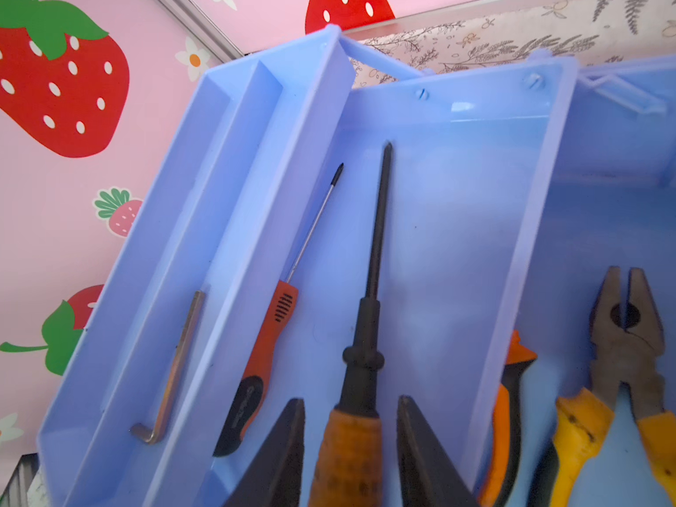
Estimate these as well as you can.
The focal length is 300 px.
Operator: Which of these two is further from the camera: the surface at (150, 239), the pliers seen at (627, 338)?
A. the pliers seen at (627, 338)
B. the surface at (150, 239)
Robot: B
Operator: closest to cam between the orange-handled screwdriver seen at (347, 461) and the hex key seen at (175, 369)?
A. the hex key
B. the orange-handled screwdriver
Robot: B
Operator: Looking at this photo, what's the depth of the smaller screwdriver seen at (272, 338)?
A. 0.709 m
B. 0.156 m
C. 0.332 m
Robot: B
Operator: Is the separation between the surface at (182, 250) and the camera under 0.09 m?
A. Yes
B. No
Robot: B
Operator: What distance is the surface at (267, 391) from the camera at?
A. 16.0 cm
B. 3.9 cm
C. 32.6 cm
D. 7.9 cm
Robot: A
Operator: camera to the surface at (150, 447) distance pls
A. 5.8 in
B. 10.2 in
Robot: A
